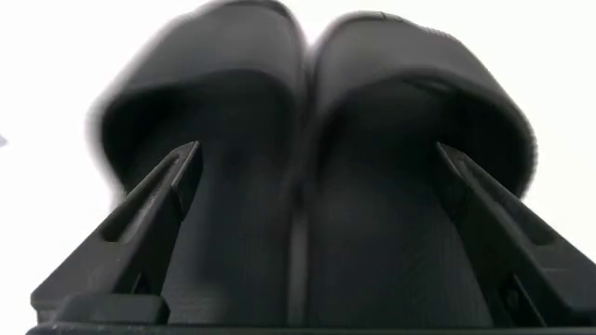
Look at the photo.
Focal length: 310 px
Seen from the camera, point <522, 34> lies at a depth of 272 millimeters.
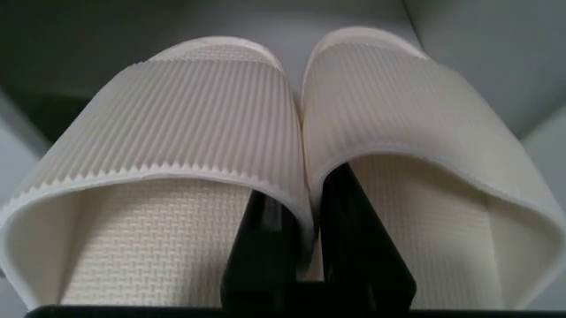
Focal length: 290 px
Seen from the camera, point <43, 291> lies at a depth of 109 millimeters.
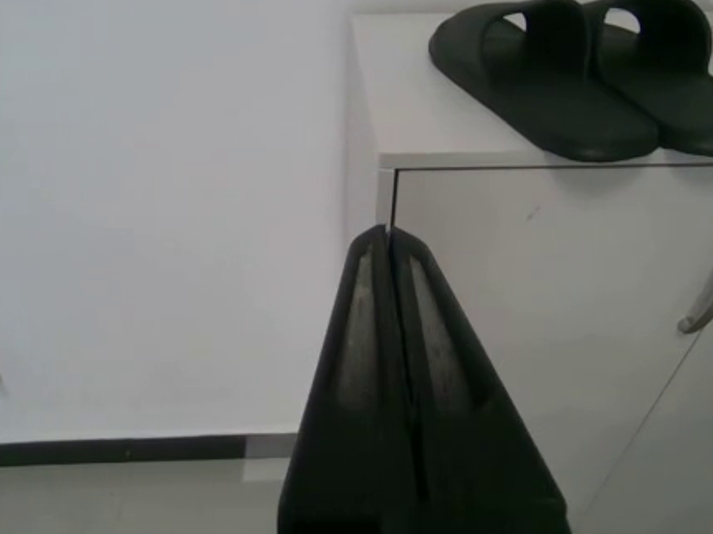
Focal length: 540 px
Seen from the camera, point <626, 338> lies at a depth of 456 millimeters.
